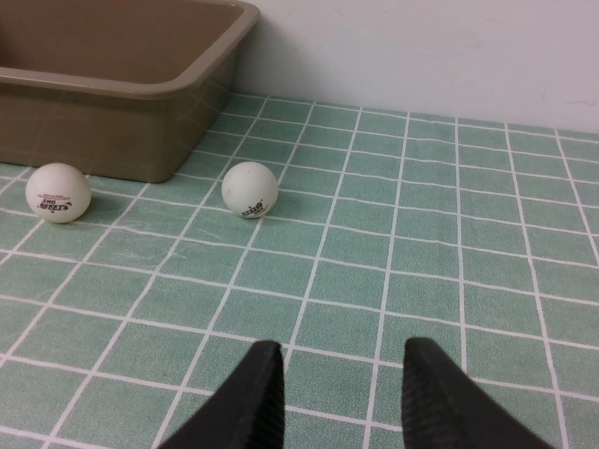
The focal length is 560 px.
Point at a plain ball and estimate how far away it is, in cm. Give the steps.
Location: (249, 191)
Edges: (221, 189), (277, 189)
Apparent size = 277 - 221 = 56 px
True size: about 3.9 cm
Depth = focal length * true size / apparent size = 560 * 3.9 / 56 = 39.0 cm
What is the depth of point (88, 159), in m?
0.429
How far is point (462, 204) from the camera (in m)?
0.448
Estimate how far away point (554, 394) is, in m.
0.304
